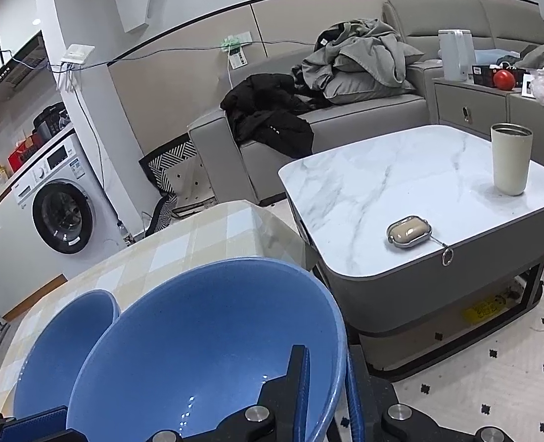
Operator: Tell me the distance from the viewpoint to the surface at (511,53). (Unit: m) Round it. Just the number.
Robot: 1.6
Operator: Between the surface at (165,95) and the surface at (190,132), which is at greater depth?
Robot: surface at (165,95)
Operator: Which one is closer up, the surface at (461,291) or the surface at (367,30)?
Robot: surface at (461,291)
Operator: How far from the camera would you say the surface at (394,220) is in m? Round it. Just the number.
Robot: 0.5
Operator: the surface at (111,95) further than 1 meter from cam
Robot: yes
